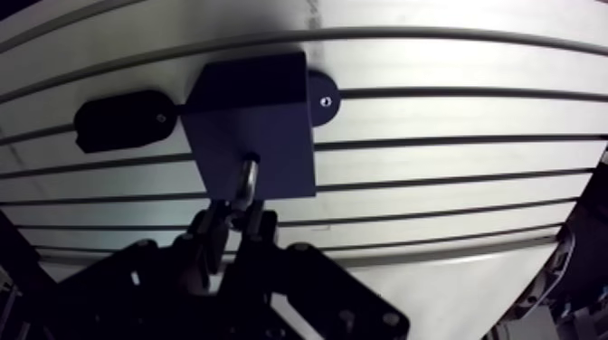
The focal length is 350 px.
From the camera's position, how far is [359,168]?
30.9 centimetres

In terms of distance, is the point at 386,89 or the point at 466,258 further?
the point at 466,258

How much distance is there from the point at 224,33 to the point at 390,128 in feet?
0.496

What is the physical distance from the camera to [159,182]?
0.324 meters

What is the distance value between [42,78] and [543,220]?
0.576m

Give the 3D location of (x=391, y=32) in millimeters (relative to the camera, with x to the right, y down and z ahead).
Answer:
(65, -105, 225)

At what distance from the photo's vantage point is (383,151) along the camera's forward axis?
29.6cm

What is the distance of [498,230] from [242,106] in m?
0.351

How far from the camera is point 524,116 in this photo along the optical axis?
0.860ft

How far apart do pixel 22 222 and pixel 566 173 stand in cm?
72.2

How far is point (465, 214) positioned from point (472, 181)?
0.171ft

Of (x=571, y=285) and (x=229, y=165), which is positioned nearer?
(x=229, y=165)

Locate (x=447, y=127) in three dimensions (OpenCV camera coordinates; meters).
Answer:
(0.126, -0.044, 0.276)

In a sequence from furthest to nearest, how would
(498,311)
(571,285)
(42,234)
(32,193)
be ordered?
(571,285), (498,311), (42,234), (32,193)

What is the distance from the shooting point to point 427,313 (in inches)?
19.75

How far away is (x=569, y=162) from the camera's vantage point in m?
0.298

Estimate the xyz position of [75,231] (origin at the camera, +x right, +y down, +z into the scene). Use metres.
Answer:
(-0.301, 0.069, 0.390)

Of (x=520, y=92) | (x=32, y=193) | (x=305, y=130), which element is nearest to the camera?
(x=305, y=130)

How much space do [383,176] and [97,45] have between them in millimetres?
273

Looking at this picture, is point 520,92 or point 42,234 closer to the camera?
point 520,92

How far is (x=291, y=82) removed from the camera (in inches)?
7.97

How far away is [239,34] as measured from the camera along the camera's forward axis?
223 millimetres

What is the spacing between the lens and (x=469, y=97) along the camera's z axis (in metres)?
0.254
